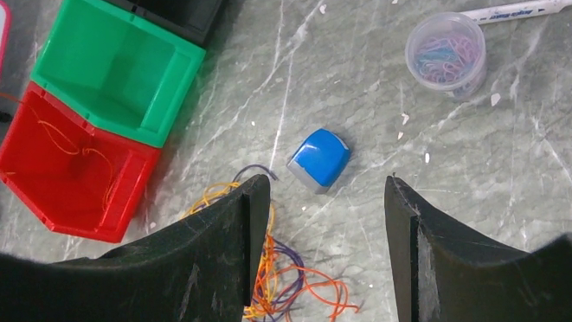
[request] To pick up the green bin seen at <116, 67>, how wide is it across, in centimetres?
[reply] ~12 centimetres
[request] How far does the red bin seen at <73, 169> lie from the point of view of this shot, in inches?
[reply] ~20 inches
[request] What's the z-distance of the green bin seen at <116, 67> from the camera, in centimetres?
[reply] ~50 centimetres
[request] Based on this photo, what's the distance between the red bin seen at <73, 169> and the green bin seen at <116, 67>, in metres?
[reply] ~0.15 metres
